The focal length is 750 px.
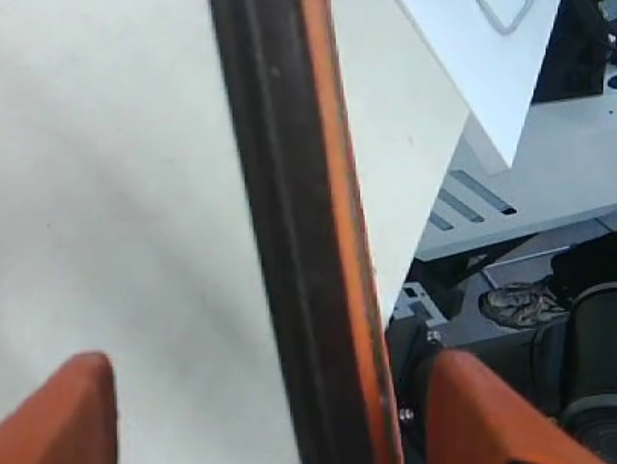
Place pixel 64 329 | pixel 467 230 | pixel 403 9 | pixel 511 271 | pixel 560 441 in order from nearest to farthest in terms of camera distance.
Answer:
pixel 560 441, pixel 64 329, pixel 403 9, pixel 467 230, pixel 511 271

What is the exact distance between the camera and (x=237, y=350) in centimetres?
41.0

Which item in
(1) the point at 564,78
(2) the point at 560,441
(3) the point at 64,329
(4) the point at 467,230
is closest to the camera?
(2) the point at 560,441

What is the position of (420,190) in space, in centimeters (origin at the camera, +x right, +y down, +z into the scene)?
(9.3, -3.5, 63.4)

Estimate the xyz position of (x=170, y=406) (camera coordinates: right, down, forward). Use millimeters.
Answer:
(-67, 85, 364)

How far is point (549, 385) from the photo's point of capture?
413mm

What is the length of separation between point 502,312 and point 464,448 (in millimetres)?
2071

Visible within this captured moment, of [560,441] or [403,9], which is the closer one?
[560,441]

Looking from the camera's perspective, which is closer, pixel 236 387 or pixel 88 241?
pixel 88 241

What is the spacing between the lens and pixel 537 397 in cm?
41.6

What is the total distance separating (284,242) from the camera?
9.3cm

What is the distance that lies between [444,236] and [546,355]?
55.32 inches

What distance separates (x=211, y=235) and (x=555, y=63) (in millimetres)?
1132

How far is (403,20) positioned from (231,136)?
324 millimetres

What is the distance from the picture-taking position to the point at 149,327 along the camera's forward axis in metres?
0.367

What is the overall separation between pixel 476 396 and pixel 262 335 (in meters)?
0.331

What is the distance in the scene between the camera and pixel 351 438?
0.334 feet

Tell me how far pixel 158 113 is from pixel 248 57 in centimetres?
34.6

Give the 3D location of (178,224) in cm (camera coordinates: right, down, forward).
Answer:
(-7.1, -0.4, 40.4)

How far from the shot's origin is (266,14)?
0.085 meters

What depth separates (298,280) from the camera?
0.311 feet

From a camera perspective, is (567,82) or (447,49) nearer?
(447,49)

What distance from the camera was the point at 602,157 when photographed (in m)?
1.565
